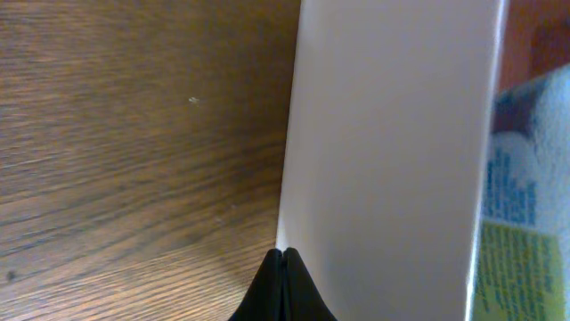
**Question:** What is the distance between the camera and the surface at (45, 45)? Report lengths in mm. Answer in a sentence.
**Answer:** The depth of the surface at (45, 45) is 101 mm.

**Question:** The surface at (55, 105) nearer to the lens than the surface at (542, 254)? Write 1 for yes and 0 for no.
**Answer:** 0

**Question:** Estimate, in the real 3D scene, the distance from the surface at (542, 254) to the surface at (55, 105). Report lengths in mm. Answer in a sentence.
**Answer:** Measured in 3D, the distance from the surface at (542, 254) to the surface at (55, 105) is 154 mm.

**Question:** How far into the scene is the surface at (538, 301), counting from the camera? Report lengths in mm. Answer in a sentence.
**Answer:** The surface at (538, 301) is at a depth of 71 mm.

